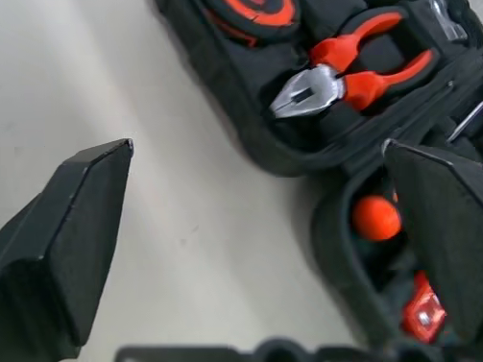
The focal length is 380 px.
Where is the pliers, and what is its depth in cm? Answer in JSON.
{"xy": [318, 87], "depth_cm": 18.7}
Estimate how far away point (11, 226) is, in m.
0.06
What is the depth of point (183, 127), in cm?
17.7
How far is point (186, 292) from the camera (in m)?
0.15
